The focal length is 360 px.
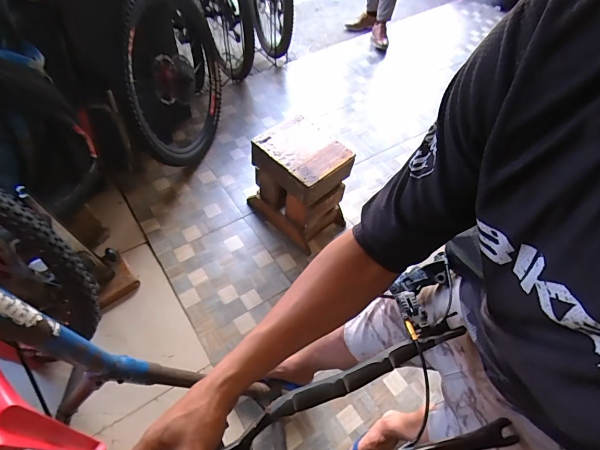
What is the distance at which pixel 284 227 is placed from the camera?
61.32 inches

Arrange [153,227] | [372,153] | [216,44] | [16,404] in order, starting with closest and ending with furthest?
[16,404] → [153,227] → [372,153] → [216,44]

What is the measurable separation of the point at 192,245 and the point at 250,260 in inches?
10.15

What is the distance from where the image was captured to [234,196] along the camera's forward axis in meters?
1.71

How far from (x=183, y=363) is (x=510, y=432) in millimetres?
1045

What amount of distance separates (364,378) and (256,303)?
0.95 meters

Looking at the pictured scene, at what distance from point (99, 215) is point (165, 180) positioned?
33.2 cm

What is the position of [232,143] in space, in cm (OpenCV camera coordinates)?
(-35.1, -42.4, 190.3)

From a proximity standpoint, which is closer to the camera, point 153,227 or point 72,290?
point 72,290

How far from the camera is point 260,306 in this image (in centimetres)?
139.8

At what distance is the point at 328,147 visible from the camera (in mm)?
1369

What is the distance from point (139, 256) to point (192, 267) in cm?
22.0

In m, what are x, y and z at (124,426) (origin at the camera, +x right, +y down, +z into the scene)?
(-0.547, 0.627, 1.134)

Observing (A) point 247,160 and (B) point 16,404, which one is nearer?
(B) point 16,404

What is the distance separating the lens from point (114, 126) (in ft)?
4.99

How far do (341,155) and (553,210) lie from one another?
1.12 m

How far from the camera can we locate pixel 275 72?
2383mm

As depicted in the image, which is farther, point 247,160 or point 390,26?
point 390,26

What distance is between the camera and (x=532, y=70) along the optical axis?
0.741ft

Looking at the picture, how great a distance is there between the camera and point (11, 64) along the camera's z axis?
1.10m

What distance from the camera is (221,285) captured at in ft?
4.71

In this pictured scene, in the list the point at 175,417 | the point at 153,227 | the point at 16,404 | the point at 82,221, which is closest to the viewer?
the point at 175,417

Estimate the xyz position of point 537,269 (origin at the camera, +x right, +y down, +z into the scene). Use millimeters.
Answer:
(189, 36, 290)
